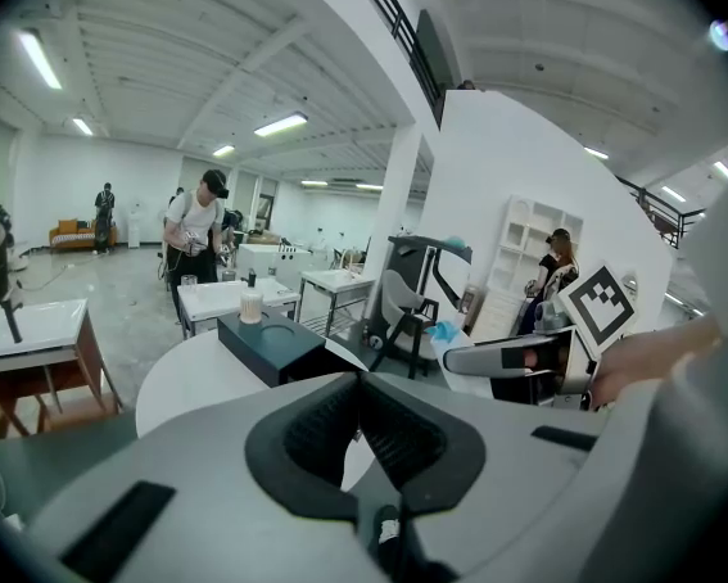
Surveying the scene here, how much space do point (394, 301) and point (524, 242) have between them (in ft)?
7.002

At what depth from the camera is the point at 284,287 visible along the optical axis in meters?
1.440

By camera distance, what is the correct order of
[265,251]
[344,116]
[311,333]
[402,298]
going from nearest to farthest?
[311,333], [402,298], [344,116], [265,251]

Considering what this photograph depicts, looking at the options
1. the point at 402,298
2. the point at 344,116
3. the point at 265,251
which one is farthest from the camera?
the point at 265,251

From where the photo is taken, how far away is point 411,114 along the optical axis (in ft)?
5.704

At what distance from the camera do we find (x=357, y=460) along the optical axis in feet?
0.933

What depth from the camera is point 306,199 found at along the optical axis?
6.368m

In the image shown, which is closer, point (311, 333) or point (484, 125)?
point (311, 333)

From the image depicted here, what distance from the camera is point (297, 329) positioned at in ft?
1.595

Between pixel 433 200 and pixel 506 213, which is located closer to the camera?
pixel 506 213

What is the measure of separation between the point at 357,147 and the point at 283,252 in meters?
2.828

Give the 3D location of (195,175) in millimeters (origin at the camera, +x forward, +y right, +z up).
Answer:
(4195, -5124, 3480)

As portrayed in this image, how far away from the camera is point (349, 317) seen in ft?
8.875

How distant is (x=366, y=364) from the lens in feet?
5.618

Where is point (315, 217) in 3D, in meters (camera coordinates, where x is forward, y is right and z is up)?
(6.626, -1.765, 2.669)

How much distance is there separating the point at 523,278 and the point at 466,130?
248.2cm

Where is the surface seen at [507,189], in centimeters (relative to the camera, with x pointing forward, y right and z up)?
(222.4, 208.2, 144.4)

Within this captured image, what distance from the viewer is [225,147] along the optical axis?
10.661 feet

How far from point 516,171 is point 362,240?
459.2cm

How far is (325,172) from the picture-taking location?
5.466m

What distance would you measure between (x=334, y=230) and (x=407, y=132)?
4892 mm

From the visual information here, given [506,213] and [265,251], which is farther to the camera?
[265,251]

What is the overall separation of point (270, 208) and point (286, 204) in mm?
626
